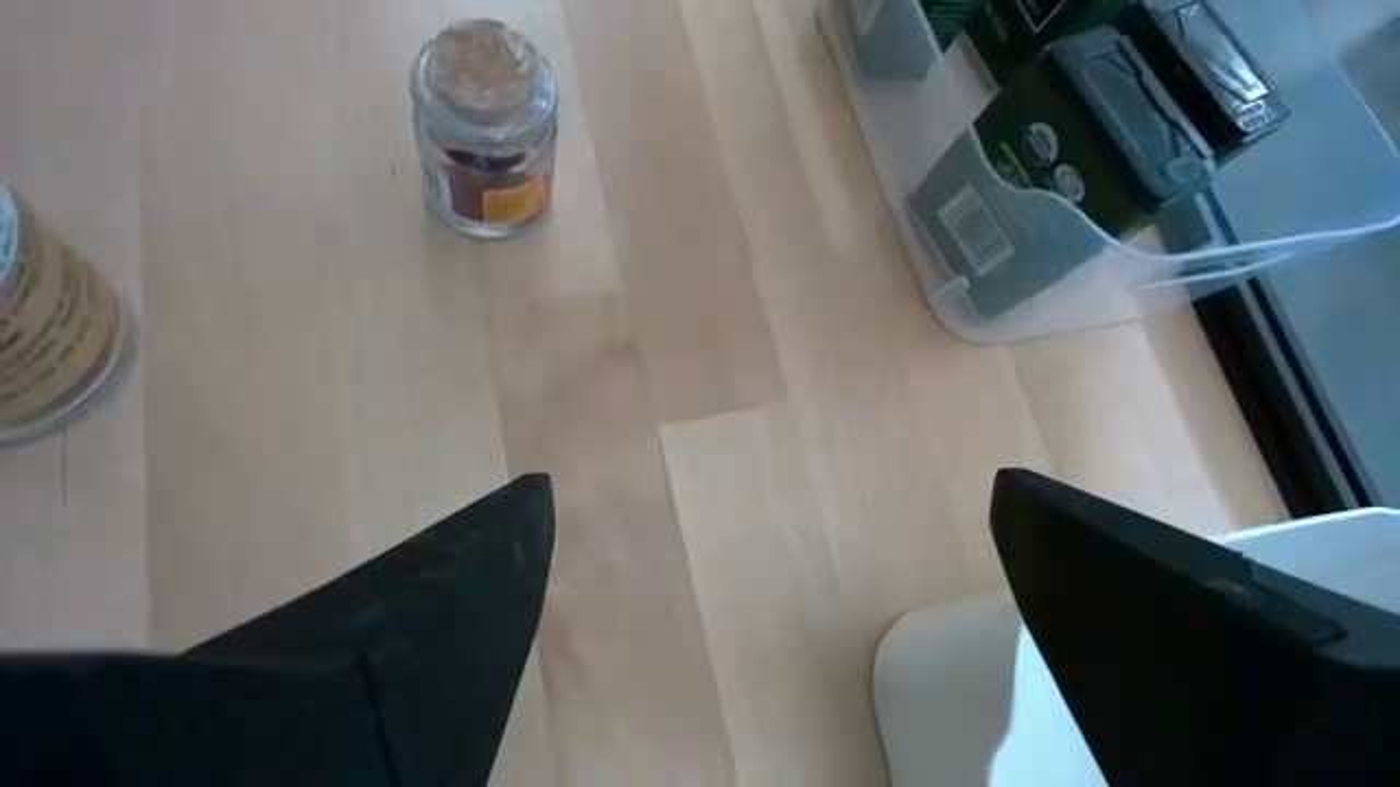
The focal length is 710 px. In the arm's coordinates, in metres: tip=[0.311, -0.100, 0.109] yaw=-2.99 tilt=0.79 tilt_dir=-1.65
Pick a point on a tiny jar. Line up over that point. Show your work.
Tiny jar: pixel (484, 75)
Spot straight below the gripper: (646, 600)
Error right in the image ~ -0.059 m
Error up in the image ~ 0.124 m
Image right, in the arm's axes = (cos(yaw), sin(yaw)) = (cos(-2.99), sin(-2.99)) = (-0.989, -0.151)
Image up, in the arm's axes = (-sin(yaw), cos(yaw)) = (0.151, -0.989)
Move = error right * image right + error up * image up = -0.059 * (-0.989, -0.151) + 0.124 * (0.151, -0.989) = (0.077, -0.114) m
Target = tip + move = (0.311, -0.100) + (0.077, -0.114) = (0.388, -0.214) m
Distance to move = sqrt(0.077**2 + (-0.114)**2) = 0.138 m
Already lined up (within 0.02 m)? 0.138 >= 0.02, so no
